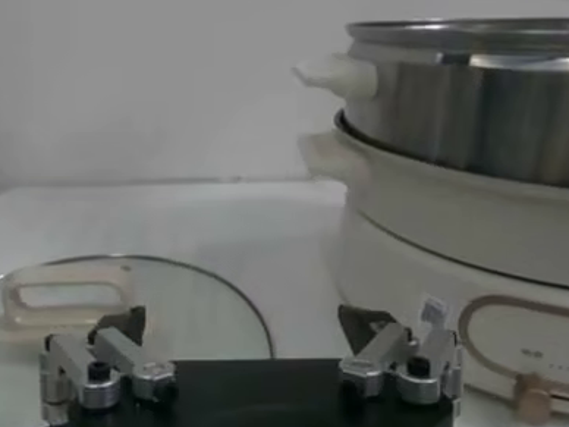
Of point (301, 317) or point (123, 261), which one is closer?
point (301, 317)

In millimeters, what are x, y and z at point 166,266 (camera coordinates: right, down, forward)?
(-113, 50, 450)

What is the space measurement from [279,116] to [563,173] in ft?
1.449

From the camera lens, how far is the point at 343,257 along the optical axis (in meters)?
0.408

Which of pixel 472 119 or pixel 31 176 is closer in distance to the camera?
pixel 472 119

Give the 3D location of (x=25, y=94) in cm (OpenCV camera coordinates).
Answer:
(-34.3, -15.7, 59.3)

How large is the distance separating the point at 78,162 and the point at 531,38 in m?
0.566

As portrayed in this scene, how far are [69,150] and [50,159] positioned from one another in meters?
0.030

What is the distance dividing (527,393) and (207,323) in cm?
21.5

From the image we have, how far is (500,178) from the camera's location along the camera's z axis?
269 millimetres

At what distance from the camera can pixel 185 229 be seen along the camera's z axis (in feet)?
1.752

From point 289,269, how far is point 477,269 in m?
0.199

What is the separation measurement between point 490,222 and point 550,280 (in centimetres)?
4.4

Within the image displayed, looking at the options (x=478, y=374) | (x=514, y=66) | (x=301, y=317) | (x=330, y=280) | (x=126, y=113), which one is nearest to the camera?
(x=514, y=66)

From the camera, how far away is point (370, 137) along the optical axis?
1.098ft

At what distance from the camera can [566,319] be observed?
0.936 ft

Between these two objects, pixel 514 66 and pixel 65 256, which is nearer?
pixel 514 66

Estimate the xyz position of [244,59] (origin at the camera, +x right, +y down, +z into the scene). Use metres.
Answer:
(-0.054, -0.200, 0.621)

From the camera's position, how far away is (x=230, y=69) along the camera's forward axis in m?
0.624

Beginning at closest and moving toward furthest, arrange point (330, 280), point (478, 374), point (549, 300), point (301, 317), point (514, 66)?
point (514, 66), point (549, 300), point (478, 374), point (301, 317), point (330, 280)

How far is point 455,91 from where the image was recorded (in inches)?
10.61

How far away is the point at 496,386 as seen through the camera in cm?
31.3

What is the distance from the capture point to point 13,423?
0.906ft
